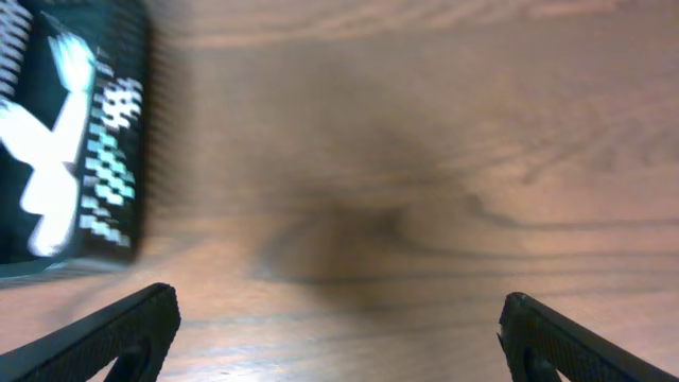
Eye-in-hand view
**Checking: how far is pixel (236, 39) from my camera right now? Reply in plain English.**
By my estimate, pixel (236, 39) is 33.4 cm from the camera.

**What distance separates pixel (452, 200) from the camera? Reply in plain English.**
The image puts pixel (452, 200) at a depth of 27.7 cm.

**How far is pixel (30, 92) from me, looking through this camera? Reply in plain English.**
Along the camera's viewing axis, pixel (30, 92) is 28.5 cm out.

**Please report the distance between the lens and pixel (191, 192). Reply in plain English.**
The depth of pixel (191, 192) is 27.4 cm.

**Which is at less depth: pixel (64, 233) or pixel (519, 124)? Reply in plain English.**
Of pixel (64, 233) and pixel (519, 124), the lower depth value goes to pixel (64, 233).

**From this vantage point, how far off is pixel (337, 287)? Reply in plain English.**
Seen from the camera, pixel (337, 287) lies at a depth of 24.9 cm.

